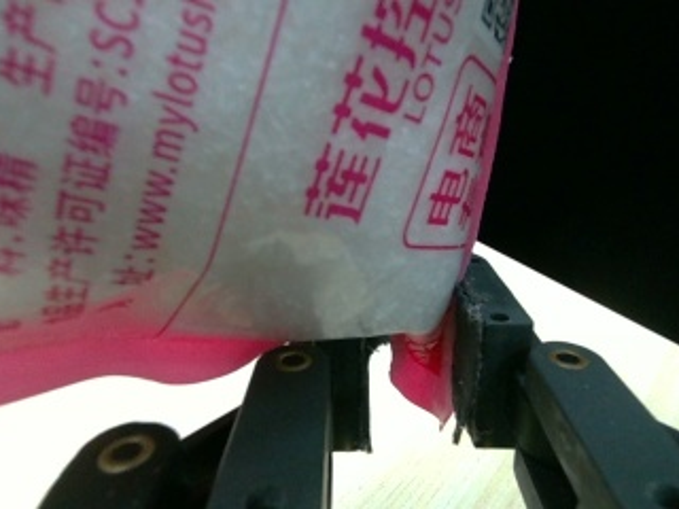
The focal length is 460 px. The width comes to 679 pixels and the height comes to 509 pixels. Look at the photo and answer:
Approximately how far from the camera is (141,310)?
68 millimetres

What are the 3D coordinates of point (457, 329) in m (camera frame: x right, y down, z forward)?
(0.022, 0.014, 0.086)

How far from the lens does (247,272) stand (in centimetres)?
6.9

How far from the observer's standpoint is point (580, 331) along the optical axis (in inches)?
10.98

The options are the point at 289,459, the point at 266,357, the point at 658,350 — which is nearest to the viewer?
the point at 289,459

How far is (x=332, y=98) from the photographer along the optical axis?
61mm

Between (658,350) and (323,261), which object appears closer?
(323,261)

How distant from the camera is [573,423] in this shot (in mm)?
59

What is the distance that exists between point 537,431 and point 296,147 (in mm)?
57

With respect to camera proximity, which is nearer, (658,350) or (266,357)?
(266,357)

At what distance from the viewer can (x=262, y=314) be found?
7.4 centimetres

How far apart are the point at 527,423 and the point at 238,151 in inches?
2.42

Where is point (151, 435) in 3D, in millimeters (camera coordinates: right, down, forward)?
(-25, 24, 62)

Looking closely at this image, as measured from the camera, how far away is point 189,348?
7.6cm

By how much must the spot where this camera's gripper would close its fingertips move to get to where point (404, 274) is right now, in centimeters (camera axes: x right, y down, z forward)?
(-0.5, -0.4, -3.5)

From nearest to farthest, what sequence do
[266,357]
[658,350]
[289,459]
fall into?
[289,459] → [266,357] → [658,350]

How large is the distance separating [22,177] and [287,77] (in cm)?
3.2

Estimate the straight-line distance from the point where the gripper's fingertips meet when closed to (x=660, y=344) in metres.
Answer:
0.26

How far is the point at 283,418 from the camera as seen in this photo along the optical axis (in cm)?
6.1

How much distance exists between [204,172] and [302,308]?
27 mm

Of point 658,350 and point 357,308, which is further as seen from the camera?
point 658,350

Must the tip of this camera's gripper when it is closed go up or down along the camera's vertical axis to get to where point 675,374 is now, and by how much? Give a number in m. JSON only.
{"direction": "down", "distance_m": 0.063}

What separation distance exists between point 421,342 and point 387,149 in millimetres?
41

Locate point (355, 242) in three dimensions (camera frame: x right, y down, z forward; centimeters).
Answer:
(0.3, -0.2, 7.2)

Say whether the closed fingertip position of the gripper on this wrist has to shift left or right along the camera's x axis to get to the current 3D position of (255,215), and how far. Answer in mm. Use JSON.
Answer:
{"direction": "left", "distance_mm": 28}

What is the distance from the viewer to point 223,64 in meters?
0.06
